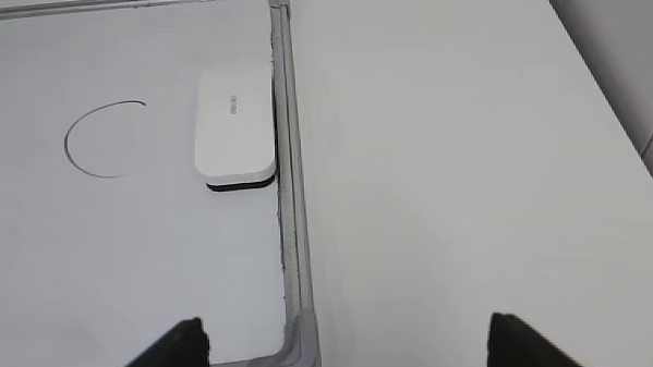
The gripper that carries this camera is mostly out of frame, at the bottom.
Distance from the fingertips to the eraser located at (x=234, y=122): 13.3 in.
